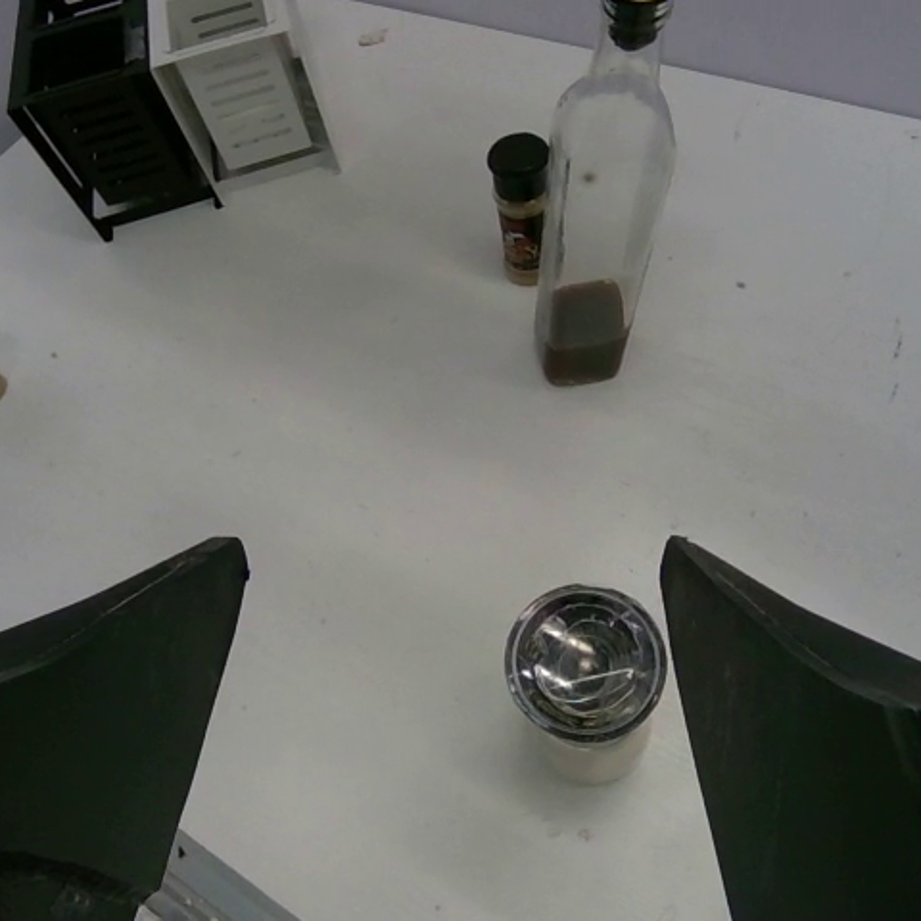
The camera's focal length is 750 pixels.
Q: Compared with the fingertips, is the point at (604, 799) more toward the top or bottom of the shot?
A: The point at (604, 799) is nearer the bottom of the shot than the fingertips.
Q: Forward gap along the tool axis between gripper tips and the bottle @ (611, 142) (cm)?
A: Around 25.3 cm forward.
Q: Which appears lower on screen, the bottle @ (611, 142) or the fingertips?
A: In the 2D image, the fingertips appear lower than the bottle @ (611, 142).
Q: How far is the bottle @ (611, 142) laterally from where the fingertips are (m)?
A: Something like 0.064 m right.
